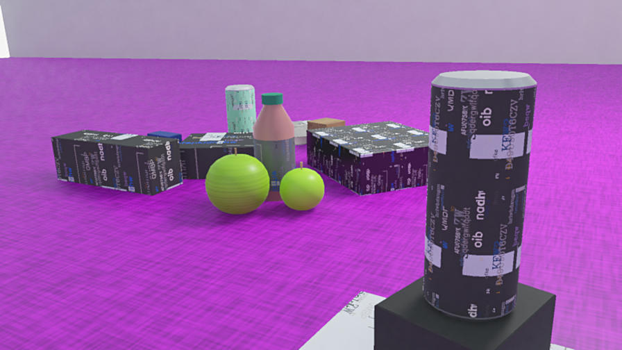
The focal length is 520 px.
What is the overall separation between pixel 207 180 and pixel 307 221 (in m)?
0.14

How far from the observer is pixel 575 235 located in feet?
1.97

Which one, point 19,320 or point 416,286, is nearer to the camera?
point 416,286

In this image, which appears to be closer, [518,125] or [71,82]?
[518,125]

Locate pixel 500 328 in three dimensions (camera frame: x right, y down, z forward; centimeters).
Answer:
(10.3, 8.4, 28.4)

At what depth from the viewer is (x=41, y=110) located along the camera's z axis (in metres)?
1.64

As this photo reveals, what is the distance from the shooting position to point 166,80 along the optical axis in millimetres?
2462

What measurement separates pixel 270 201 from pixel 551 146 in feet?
1.96

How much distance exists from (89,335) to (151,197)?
360mm

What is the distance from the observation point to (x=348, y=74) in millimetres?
2501

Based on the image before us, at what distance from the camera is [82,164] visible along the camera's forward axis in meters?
0.83

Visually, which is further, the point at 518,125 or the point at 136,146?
the point at 136,146

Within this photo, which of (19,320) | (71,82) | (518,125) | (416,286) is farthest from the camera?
(71,82)

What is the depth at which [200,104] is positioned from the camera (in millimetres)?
1674

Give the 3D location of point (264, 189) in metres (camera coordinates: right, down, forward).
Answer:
(-0.060, 0.019, 0.677)

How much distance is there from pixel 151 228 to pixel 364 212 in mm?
274

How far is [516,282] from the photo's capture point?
0.954ft

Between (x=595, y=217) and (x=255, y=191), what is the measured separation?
1.398 feet

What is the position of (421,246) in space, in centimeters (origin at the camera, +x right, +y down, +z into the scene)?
(12.3, 7.9, 58.2)

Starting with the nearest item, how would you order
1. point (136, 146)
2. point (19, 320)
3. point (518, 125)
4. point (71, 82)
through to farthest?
1. point (518, 125)
2. point (19, 320)
3. point (136, 146)
4. point (71, 82)

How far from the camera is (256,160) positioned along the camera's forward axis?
68.4 centimetres

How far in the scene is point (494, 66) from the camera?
273.7 centimetres

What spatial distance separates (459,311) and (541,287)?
240mm
